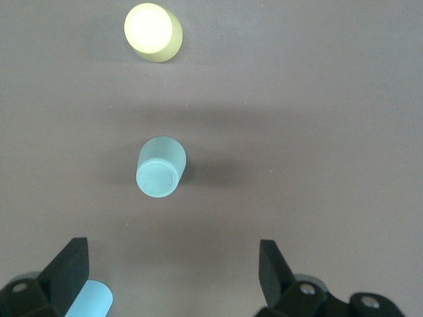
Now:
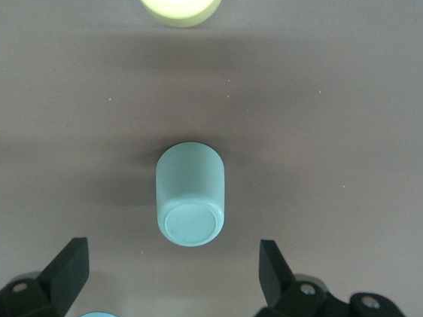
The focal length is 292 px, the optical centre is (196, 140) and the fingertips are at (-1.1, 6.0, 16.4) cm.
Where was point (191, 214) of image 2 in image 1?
[157, 171]
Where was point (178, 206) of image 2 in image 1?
[148, 166]
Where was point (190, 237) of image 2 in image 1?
[156, 189]
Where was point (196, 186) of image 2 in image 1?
[161, 155]
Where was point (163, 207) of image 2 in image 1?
[140, 168]
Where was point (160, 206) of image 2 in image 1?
[138, 168]
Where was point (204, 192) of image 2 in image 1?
[166, 158]
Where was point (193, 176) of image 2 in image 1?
[161, 150]
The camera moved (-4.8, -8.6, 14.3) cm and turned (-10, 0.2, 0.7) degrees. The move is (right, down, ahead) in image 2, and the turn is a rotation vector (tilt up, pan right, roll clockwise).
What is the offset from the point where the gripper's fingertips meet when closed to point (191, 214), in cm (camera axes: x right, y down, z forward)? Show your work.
Same point in image 1: (157, 171)
Lens distortion: small
Without the rotation = (157, 171) rotated by (10, -0.2, -0.7) degrees = (156, 120)
Shift in y = 120 - 214 = -94 px
Pixels from centre = 120 - 140 = -20 px
Depth = (focal length × move down - pixels from centre × move ahead) / shift = (292 × (-8.6) - (-20) × 14.3) / (-94) = (-2511.2 - (-286)) / (-94) = -2225.2 / (-94) = 23.7 cm
Right of the camera = (x - centre x) × depth / focal length = (191 - 196) × 23.7 / 292 = -0.4 cm
Down from the camera = (y - centre y) × depth / focal length = (214 - 140) × 23.7 / 292 = 6.0 cm
From the fingertips = (right, down, depth) - fingertips = (-0.4, 6.0, 23.7) - (-1.1, 6.0, 16.4) = (0.7, 0.0, 7.3) cm
Between the fingers? no
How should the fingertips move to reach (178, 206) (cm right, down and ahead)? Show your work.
Same point in image 1: (148, 166)
Lens distortion: small
Without the rotation = (148, 166) rotated by (10, -0.2, -0.7) degrees = (147, 116)
Shift in y = 116 - 206 = -90 px
Pixels from centre = 116 - 140 = -24 px
Depth = (focal length × move down - pixels from centre × move ahead) / shift = (292 × (-8.6) - (-24) × 14.3) / (-90) = (-2511.2 - (-343.2)) / (-90) = -2168 / (-90) = 24.1 cm
Right of the camera = (x - centre x) × depth / focal length = (178 - 196) × 24.1 / 292 = -1.5 cm
Down from the camera = (y - centre y) × depth / focal length = (206 - 140) × 24.1 / 292 = 5.4 cm
From the fingertips = (right, down, depth) - fingertips = (-1.5, 5.4, 24.1) - (-1.1, 6.0, 16.4) = (-0.4, -0.6, 7.7) cm
Between the fingers? no
